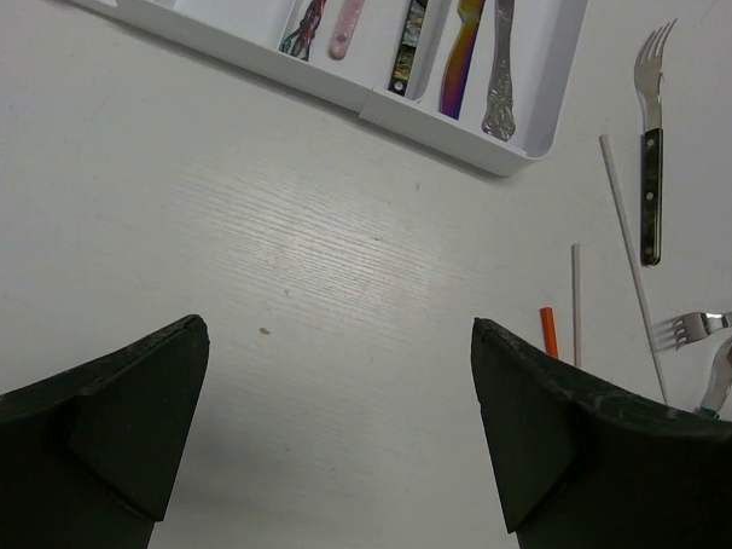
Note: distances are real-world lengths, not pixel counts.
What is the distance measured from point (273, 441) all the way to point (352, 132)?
22.3 cm

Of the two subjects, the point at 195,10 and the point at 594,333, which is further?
the point at 594,333

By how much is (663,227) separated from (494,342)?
364mm

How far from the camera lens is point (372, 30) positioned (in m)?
0.354

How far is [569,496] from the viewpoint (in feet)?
0.267

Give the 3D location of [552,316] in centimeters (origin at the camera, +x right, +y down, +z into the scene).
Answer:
(14.4, 3.2, 36.8)

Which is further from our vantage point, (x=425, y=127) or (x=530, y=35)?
(x=530, y=35)

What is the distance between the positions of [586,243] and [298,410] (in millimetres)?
261

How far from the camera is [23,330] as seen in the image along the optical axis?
0.283 meters

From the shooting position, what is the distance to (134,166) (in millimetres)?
308

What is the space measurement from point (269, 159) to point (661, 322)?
1.123 ft

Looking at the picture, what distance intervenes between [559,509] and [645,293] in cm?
36.9

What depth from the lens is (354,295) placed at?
335 millimetres

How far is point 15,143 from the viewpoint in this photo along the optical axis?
291mm

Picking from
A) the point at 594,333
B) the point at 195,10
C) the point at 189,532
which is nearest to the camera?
the point at 189,532

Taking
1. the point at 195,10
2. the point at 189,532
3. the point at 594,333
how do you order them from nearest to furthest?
1. the point at 189,532
2. the point at 195,10
3. the point at 594,333

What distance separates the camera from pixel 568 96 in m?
0.396

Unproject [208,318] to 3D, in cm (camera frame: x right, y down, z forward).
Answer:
(-10.4, 2.9, 31.0)

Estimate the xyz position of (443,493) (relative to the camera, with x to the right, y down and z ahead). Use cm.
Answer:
(5.5, 15.6, 33.7)

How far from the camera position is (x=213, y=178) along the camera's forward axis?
1.047ft

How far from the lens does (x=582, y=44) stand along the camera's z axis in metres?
0.406

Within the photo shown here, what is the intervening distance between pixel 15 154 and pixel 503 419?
328mm
